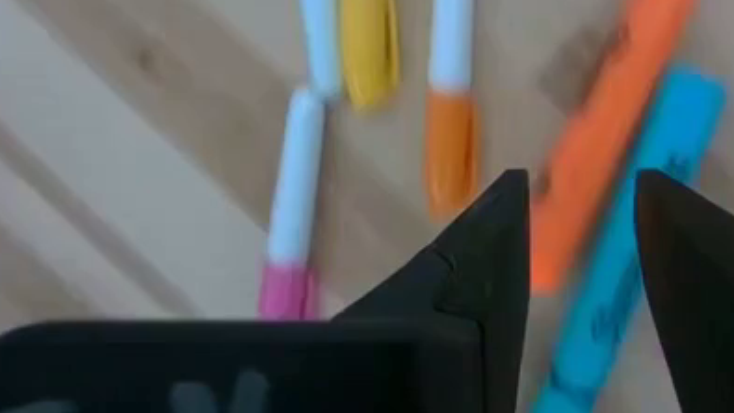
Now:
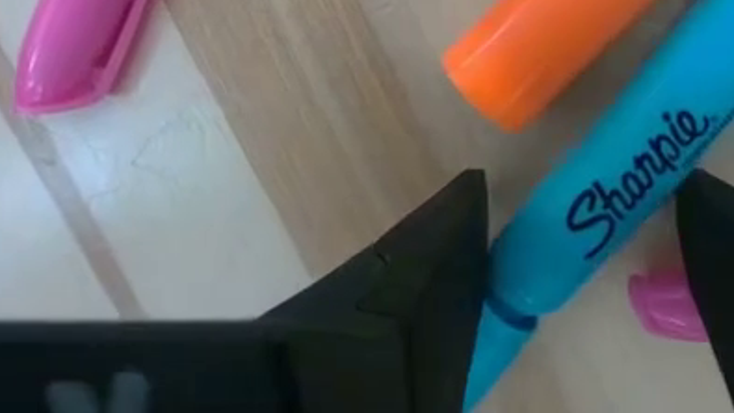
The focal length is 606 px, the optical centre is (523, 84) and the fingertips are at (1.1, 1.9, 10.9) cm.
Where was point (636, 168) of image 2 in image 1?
[618, 293]
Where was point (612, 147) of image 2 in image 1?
[601, 288]
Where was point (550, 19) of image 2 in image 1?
[551, 227]
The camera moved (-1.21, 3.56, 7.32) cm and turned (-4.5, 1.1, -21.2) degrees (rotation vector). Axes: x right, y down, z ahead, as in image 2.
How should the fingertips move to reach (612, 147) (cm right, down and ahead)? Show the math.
Same point in image 1: (601, 288)
Lens distortion: small
Without the rotation = (601, 288) rotated by (4.5, -1.1, 21.2) degrees = (519, 249)
Parallax in y = 249 - 147 = 102 px
Pixels from centre = 249 - 84 = 165 px
Depth = (focal length * move down - pixels from centre * move ahead) / parallax = (606 * 3.56 - 165 * 7.32) / 102 = (2157.36 - 1207.8) / 102 = 949.56 / 102 = 9.3 cm
Right of the camera = (x - centre x) * depth / focal length = (612 - 523) * 9.3 / 606 = 1.4 cm
Down from the camera = (y - centre y) * depth / focal length = (147 - 84) * 9.3 / 606 = 1.0 cm
Offset = (right, down, depth) - fingertips = (1.4, 1.0, 9.3) - (1.1, 1.9, 10.9) = (0.3, -0.9, -1.6) cm
Between the fingers? maybe
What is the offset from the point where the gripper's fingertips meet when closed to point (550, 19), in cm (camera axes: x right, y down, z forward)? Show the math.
Same point in image 1: (551, 227)
Lens distortion: small
Without the rotation = (551, 227) rotated by (4.5, -1.1, 21.2) degrees = (495, 177)
Parallax in y = 177 - 19 = 158 px
Pixels from centre = 177 - 84 = 93 px
Depth = (focal length * move down - pixels from centre * move ahead) / parallax = (606 * 3.56 - 93 * 7.32) / 158 = (2157.36 - 680.76) / 158 = 1476.6 / 158 = 9.3 cm
Right of the camera = (x - centre x) * depth / focal length = (550 - 523) * 9.3 / 606 = 0.4 cm
Down from the camera = (y - centre y) * depth / focal length = (19 - 84) * 9.3 / 606 = -1.0 cm
Offset = (right, down, depth) - fingertips = (0.4, -1.0, 9.3) - (1.1, 1.9, 10.9) = (-0.7, -2.9, -1.6) cm
Between the fingers? no
